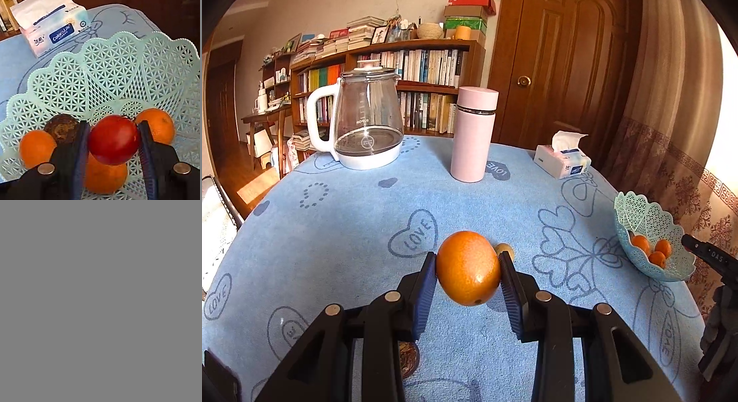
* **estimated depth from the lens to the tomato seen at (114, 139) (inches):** 4.2
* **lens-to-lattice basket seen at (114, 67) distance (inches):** 10.5
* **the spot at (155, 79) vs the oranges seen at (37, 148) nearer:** oranges seen at (37, 148)
